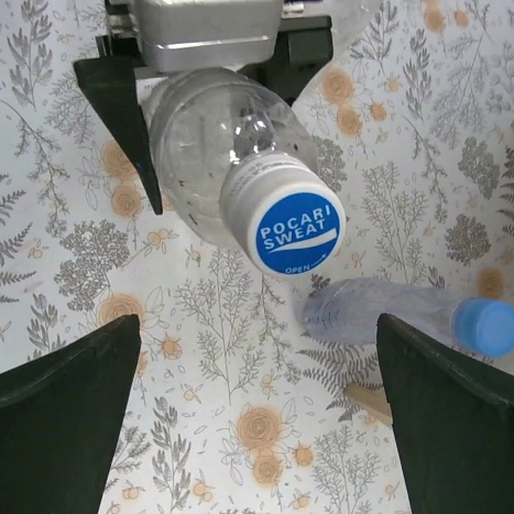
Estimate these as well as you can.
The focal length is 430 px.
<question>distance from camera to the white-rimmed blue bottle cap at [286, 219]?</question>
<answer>12 centimeters</answer>
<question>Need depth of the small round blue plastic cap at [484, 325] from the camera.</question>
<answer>24 centimeters</answer>
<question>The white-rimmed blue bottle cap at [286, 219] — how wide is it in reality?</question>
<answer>4 centimeters</answer>
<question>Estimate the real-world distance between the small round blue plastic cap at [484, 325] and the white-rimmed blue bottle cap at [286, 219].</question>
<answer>17 centimeters</answer>
